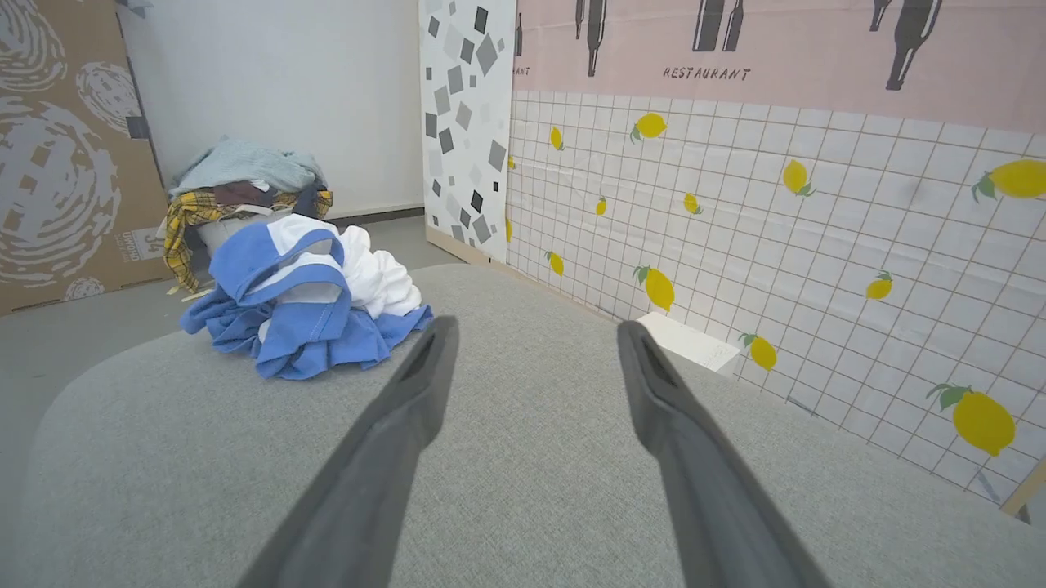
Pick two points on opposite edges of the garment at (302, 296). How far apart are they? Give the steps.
True size ≈ 18.8 cm
Endpoints: (219, 247), (390, 349)
Size in pixels = √((390 − 219)² + (349 − 247)²) = 199 px
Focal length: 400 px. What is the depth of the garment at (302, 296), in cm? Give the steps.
Depth = focal length × true size ÷ size in pixels = 400 × 18.8 ÷ 199 = 37.8 cm
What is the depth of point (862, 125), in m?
0.603
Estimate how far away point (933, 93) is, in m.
0.533
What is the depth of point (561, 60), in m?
0.981
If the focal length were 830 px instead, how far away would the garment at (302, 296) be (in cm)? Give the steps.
Depth = focal length × true size ÷ size in pixels = 830 × 18.8 ÷ 199 = 78.4 cm
